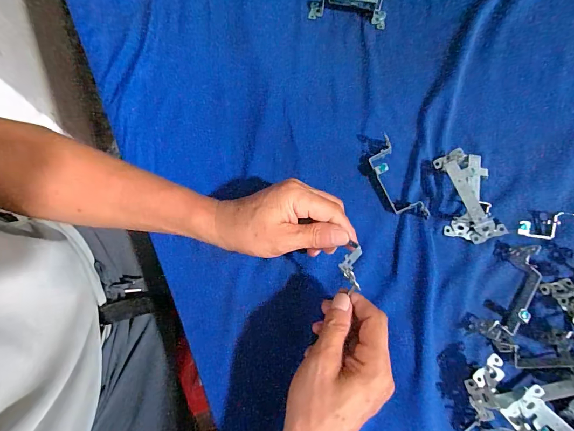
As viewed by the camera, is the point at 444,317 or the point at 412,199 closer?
the point at 444,317

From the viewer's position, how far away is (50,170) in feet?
0.95

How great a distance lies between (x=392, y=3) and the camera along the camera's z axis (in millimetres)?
453

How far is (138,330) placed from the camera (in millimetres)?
412

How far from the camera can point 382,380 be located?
242mm

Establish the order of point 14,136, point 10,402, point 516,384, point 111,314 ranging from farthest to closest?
point 111,314 > point 516,384 > point 14,136 > point 10,402

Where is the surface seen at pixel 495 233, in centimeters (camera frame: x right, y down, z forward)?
(21.9, 1.9, 34.2)

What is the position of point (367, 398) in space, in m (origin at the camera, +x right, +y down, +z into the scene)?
(0.059, 0.134, 0.238)

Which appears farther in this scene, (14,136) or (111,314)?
(111,314)

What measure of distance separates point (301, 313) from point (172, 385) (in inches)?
8.05

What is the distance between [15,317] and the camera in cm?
26.1

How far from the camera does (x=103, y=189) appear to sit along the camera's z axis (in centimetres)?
30.0

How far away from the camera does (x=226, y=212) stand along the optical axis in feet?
1.01

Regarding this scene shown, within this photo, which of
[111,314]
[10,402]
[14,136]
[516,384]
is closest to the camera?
[10,402]

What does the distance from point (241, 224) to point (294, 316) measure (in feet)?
0.40

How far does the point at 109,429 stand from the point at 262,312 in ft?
0.70

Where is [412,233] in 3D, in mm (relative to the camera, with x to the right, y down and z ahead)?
(140, 20, 363)

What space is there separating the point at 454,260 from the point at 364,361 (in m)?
0.17

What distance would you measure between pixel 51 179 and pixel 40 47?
3.870ft

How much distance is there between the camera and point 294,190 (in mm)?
291

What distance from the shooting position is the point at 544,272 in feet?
1.14

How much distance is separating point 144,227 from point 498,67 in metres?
0.49

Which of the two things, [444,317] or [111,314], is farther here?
[111,314]
